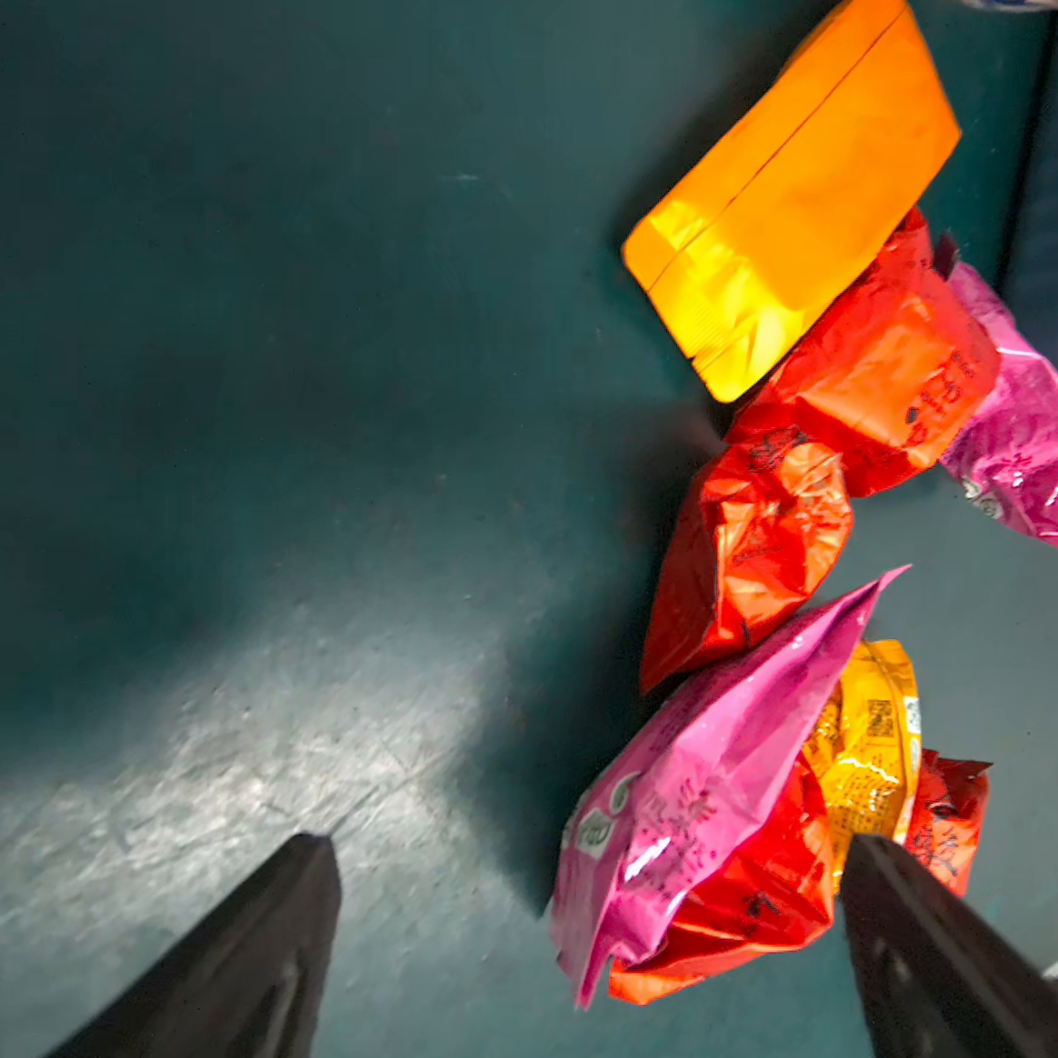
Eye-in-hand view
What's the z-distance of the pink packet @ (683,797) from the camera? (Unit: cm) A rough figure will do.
15 cm
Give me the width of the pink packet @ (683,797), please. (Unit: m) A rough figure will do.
0.04 m
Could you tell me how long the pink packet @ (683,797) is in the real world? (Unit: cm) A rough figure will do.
12 cm
